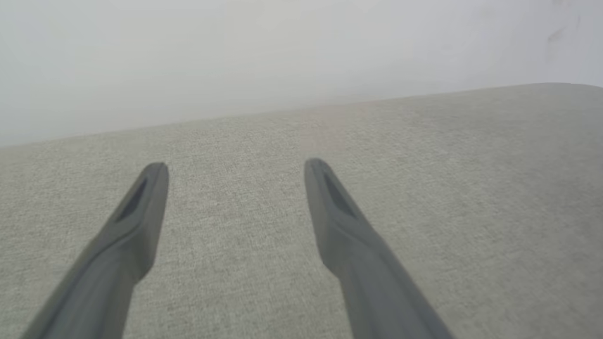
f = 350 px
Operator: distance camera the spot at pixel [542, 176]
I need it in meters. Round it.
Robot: Roughly 0.29 m from the viewpoint.
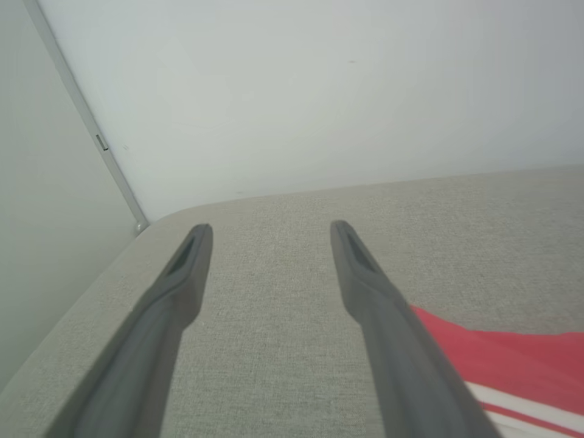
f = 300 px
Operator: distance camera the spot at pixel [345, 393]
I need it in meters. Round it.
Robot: Roughly 0.20 m from the viewpoint.
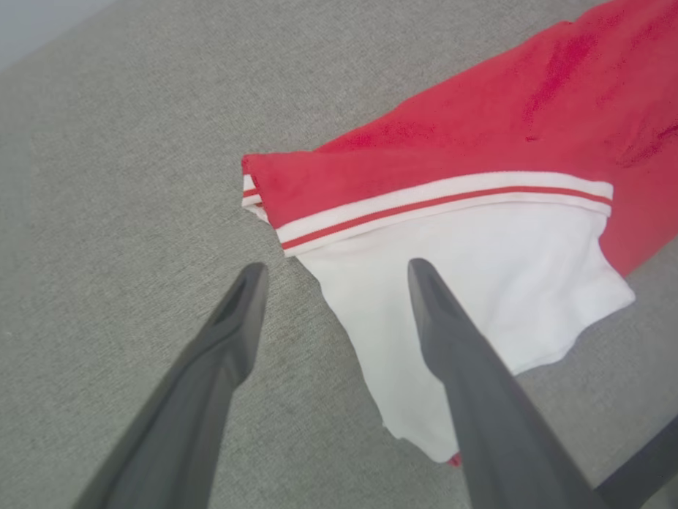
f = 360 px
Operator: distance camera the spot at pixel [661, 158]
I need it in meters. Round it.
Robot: Roughly 0.19 m from the viewpoint.
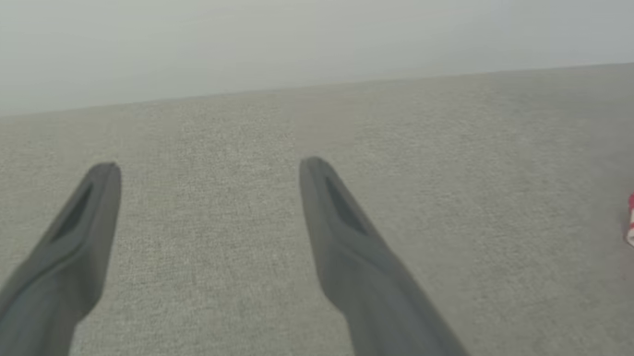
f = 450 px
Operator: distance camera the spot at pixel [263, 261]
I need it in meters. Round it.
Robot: Roughly 0.24 m from the viewpoint.
